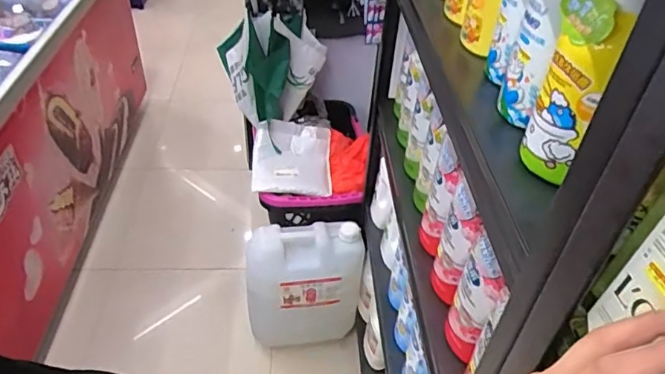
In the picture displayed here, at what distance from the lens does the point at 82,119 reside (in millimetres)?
2144

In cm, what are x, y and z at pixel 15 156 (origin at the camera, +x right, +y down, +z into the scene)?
(-94.5, -9.0, 154.8)

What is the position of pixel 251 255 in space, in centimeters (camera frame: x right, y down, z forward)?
(-24.5, 20.7, 156.8)

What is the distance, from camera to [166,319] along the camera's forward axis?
2185 millimetres

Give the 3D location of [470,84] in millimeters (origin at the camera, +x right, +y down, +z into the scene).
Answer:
(215, -159, 821)

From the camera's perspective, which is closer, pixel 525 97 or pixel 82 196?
pixel 525 97

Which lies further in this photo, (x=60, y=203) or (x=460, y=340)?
(x=60, y=203)

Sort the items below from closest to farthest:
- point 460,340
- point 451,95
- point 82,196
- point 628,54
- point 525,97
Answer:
point 628,54 → point 525,97 → point 460,340 → point 451,95 → point 82,196

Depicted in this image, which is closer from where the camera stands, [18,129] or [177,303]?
[18,129]

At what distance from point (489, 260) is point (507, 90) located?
8.39 inches

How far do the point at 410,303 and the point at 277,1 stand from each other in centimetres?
141.4

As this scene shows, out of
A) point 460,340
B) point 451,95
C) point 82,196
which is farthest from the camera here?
point 82,196

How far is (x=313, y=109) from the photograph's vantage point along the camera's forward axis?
2.067 metres

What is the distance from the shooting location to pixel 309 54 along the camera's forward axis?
1.835 meters

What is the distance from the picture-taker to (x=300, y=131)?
187.4 cm

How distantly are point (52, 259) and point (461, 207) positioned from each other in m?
1.563

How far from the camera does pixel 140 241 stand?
2196 mm

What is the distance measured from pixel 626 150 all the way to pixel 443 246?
19.86 inches

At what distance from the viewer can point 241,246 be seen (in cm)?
219.6

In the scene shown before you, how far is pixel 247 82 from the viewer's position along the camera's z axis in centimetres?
185.8

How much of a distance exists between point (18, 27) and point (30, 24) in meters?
0.114

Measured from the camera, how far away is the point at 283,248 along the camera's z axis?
157.5cm

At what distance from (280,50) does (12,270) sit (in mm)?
1081
